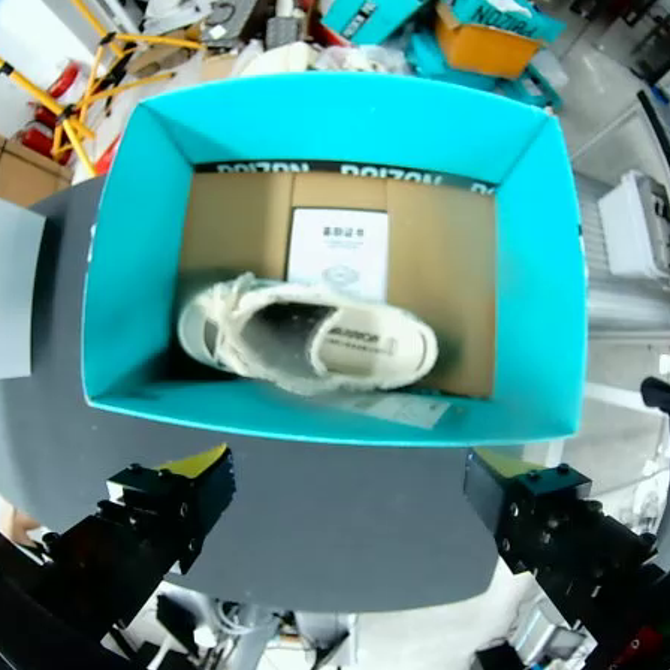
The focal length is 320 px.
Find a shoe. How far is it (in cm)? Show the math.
Pixel: (302, 338)
Opposite edges: (293, 390), (319, 287)
Size in the image = sqrt((319 - 293)**2 + (390 - 287)**2) = 106 px
Real size ~ 8.7 cm
Distance = focal length * real size / size in the image = 320 * 8.7 / 106 = 26.3 cm
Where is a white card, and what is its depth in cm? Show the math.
Pixel: (337, 246)
Opposite edges: (288, 249), (387, 256)
Size in the image = sqrt((387 - 288)**2 + (256 - 249)**2) = 99 px
Real size ~ 11.1 cm
Distance = focal length * real size / size in the image = 320 * 11.1 / 99 = 35.9 cm
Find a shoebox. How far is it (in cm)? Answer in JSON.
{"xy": [207, 183], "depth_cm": 33.4}
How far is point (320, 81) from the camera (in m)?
0.199
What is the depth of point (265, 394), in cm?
27.9
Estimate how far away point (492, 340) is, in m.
0.344
